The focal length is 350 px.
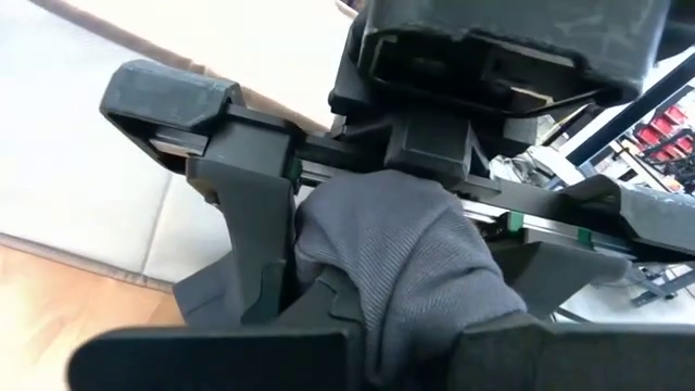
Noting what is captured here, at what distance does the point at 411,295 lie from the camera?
0.217 feet

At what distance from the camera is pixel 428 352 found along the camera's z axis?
0.210 feet

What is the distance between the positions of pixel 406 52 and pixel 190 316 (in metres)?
0.313

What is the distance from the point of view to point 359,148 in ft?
0.370

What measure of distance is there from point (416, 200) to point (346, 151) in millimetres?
39

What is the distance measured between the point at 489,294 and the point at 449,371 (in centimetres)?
1.6

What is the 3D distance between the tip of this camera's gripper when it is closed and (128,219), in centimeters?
23.5

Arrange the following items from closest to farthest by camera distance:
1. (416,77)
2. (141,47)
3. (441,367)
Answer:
(441,367) < (416,77) < (141,47)

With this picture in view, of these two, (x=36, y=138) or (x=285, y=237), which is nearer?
(x=285, y=237)

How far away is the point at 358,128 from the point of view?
0.360 ft

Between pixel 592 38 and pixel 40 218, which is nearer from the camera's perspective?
pixel 592 38

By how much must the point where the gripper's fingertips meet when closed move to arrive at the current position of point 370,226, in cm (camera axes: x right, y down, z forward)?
(-0.6, -1.2, -3.3)

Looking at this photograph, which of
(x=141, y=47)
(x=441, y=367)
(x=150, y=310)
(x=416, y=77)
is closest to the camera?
(x=441, y=367)

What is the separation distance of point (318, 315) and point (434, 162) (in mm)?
53

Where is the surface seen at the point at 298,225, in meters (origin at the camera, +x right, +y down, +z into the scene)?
(-0.014, 0.008, 0.096)

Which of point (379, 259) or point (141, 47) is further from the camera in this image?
point (141, 47)

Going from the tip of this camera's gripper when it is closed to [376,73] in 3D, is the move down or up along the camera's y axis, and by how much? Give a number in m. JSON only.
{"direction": "up", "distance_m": 0.050}

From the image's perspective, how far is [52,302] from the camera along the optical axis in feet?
0.911

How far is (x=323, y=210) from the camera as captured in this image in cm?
8.5

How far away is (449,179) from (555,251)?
0.162 feet

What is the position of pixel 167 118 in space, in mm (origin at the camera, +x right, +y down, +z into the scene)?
(-55, -23, 106)

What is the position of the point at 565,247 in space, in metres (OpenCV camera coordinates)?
(0.071, 0.017, 0.113)

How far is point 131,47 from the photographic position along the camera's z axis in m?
0.208

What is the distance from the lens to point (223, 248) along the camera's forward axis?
0.971ft

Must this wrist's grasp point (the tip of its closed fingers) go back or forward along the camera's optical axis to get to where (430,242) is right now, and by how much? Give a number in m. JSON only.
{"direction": "back", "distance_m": 0.037}

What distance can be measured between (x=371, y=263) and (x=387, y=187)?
0.022m

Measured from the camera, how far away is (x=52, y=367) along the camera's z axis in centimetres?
25.1
